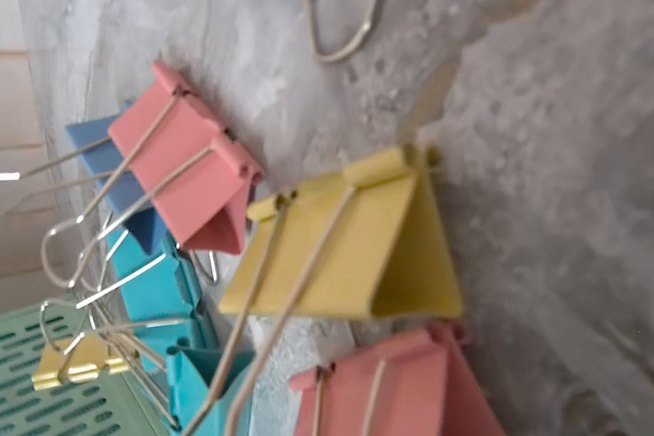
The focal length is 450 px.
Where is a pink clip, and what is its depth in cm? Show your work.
Location: (202, 202)
Edges: (153, 196), (226, 132)
Size in pixels = sqrt((226 - 153)^2 + (196 - 132)^2) = 97 px
Physical size ≈ 2.6 cm
Distance = focal length * physical size / size in pixels = 450 * 2.6 / 97 = 12.1 cm
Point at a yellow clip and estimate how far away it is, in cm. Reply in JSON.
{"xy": [384, 265], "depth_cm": 6.4}
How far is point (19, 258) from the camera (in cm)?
44.8
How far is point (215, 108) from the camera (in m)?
0.123
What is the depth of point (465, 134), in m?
0.067
